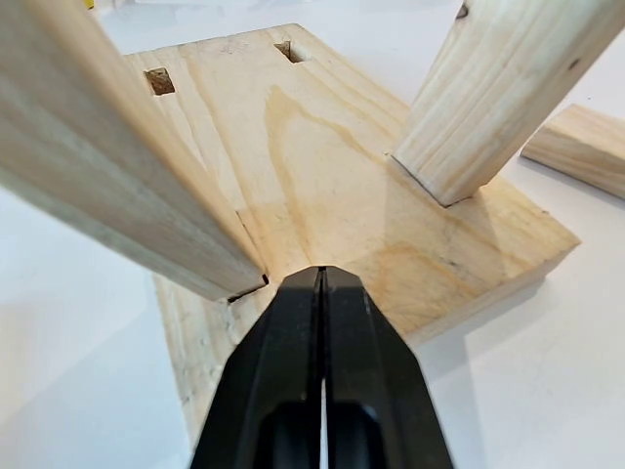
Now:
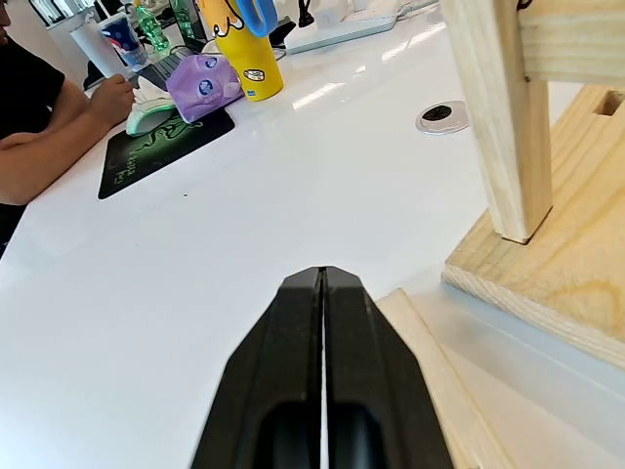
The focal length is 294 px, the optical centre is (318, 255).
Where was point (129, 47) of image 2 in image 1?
out of view
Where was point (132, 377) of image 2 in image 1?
out of view
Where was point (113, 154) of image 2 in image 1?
out of view
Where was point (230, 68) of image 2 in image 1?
out of view
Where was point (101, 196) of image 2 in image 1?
out of view
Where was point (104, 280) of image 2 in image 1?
out of view
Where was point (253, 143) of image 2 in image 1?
out of view
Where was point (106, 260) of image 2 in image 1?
out of view
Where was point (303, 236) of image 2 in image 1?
out of view
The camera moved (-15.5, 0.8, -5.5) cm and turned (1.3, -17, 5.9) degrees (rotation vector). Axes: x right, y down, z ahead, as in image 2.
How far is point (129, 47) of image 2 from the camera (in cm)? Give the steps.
In image 1: out of view, so can't triangulate
Depth by eye: about 89.5 cm
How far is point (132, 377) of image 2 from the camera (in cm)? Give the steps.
In image 1: out of view, so can't triangulate
Depth by eye: about 22.8 cm
